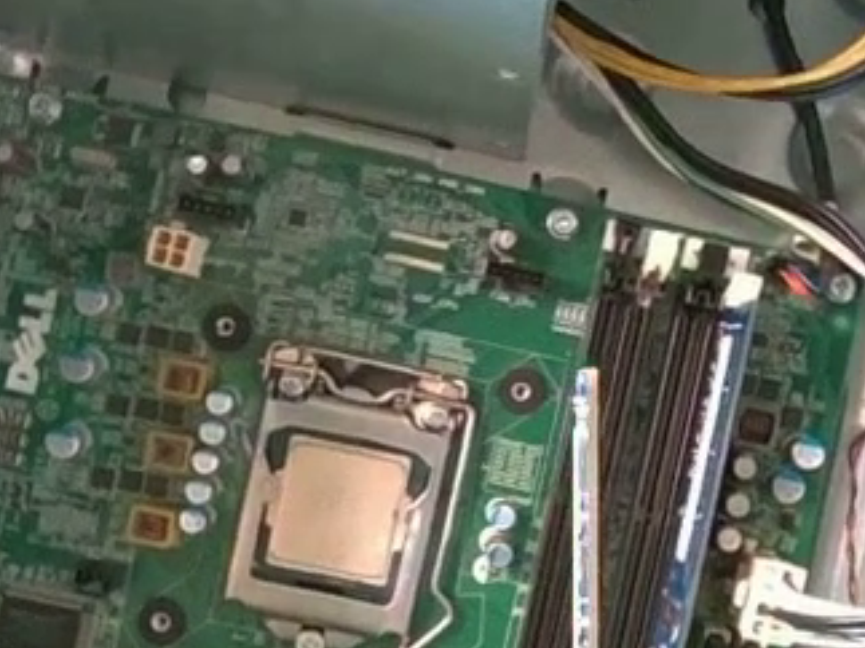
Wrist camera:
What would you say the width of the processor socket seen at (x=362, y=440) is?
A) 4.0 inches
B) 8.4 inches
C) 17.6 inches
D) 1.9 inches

D

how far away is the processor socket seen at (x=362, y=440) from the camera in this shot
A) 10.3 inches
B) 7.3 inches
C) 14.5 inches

A

